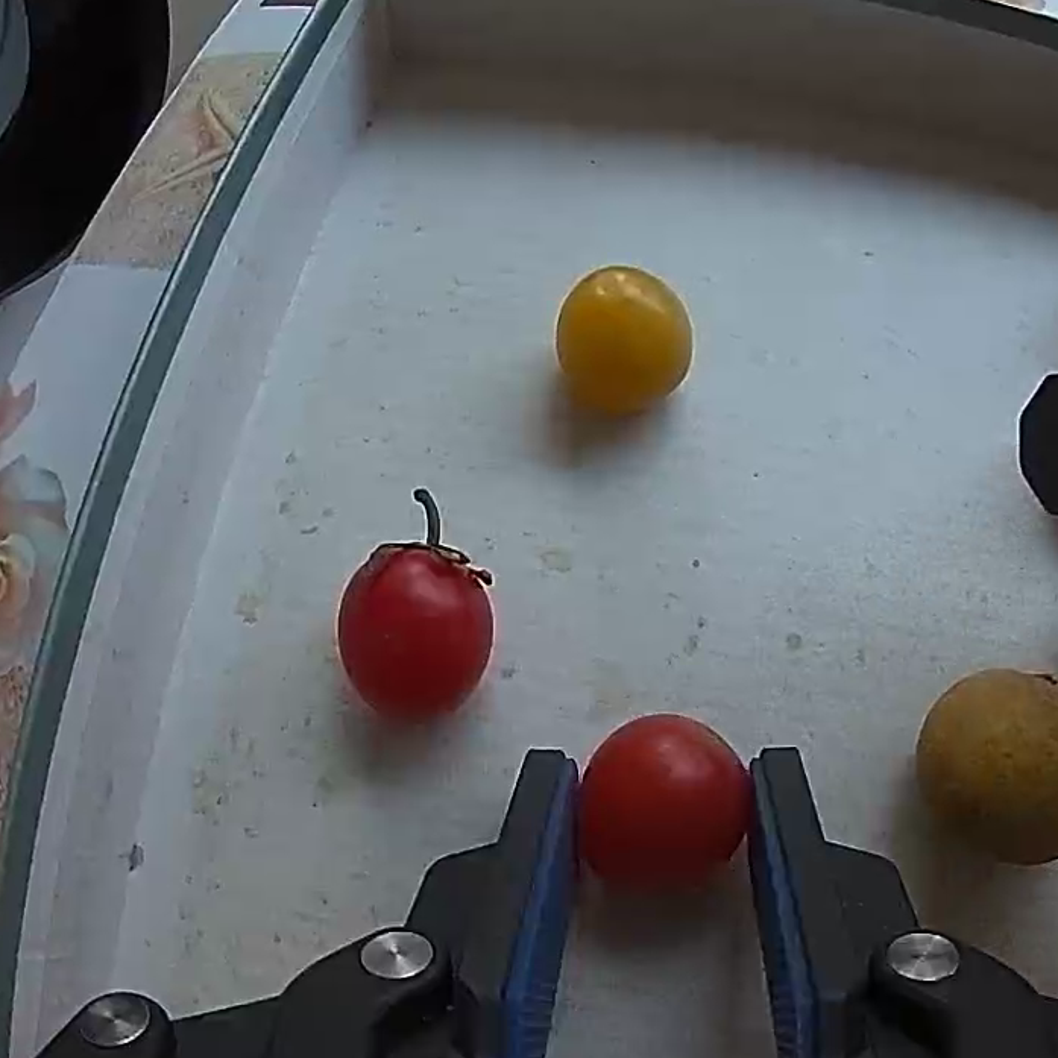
(1) Which direction, right or left as seen in the image, should the brown fruit at (1014, 756) be nudged to get it farther from the red cherry tomato at (415, 620)?
Solution: right
(2) Of the two sideways gaps around the brown fruit at (1014, 756), is the gap to the left border the smaller one?
Solution: no
